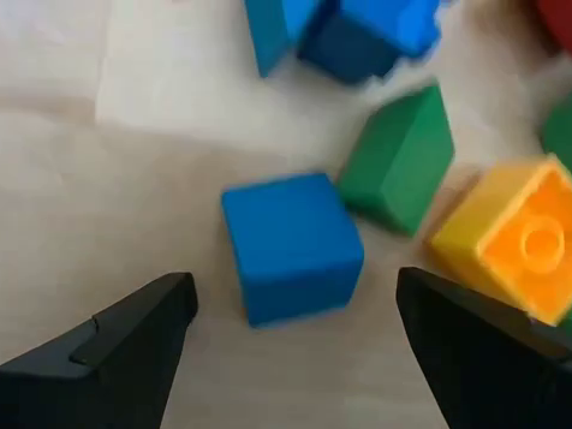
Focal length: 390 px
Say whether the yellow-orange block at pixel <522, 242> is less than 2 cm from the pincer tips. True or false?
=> False
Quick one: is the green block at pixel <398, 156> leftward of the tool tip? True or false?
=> False
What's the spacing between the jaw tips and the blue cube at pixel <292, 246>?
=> 1.7 cm
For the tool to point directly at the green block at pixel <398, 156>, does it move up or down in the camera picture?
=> Up
